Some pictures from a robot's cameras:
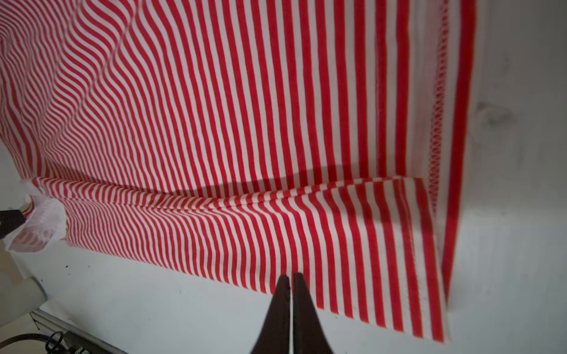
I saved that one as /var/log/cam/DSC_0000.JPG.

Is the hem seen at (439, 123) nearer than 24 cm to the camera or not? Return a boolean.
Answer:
True
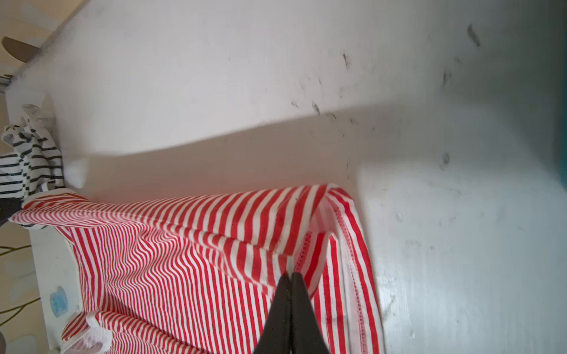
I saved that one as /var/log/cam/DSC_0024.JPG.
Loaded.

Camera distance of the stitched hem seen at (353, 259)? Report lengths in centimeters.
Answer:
15.2
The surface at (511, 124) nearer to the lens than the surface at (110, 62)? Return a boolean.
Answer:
True
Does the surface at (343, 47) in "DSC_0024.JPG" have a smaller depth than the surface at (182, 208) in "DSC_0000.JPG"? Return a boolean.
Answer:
True
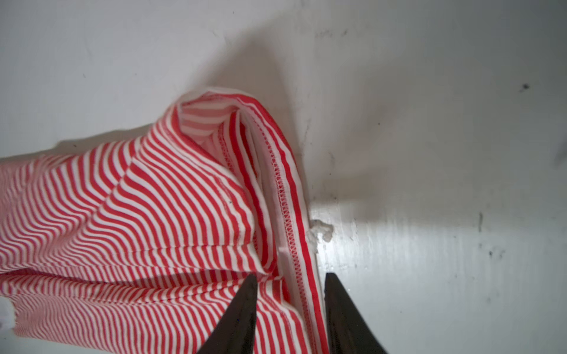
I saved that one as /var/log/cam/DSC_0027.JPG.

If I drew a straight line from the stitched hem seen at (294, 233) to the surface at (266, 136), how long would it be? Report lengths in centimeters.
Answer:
6.0
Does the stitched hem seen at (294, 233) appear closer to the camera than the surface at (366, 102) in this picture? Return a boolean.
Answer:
False
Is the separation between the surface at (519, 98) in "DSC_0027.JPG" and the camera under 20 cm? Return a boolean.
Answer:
True
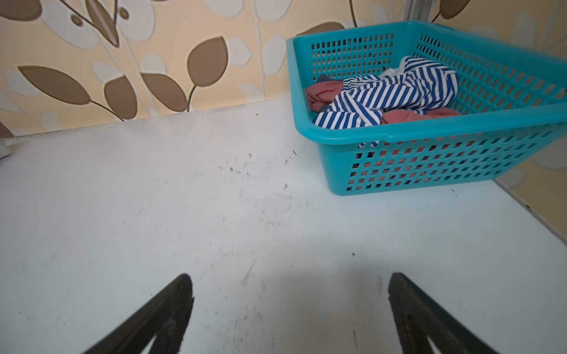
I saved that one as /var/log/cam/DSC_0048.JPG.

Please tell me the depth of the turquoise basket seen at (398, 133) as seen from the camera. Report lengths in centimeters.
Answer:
14.0
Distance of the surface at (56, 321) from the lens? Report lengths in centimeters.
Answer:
17.3
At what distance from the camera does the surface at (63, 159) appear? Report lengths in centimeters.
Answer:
36.4
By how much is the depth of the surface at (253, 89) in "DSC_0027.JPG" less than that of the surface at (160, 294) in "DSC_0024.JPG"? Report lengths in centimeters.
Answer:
14.9
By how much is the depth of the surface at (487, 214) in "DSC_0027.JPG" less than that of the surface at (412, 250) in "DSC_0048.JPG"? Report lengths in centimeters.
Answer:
8.6
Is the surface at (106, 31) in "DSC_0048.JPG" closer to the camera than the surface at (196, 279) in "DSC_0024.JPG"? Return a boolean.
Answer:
False
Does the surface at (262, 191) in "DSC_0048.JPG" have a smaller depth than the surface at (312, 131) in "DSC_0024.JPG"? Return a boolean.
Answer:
False
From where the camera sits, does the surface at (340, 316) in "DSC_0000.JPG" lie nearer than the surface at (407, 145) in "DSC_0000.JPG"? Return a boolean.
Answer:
False
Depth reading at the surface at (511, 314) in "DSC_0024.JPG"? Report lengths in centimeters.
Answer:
11.6
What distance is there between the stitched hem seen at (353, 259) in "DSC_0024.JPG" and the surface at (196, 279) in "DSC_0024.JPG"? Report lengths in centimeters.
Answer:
18.4
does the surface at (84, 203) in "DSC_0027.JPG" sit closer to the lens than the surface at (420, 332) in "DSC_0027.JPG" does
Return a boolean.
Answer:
False
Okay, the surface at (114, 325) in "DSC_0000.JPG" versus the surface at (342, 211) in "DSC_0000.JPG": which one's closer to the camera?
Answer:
surface at (342, 211) in "DSC_0000.JPG"
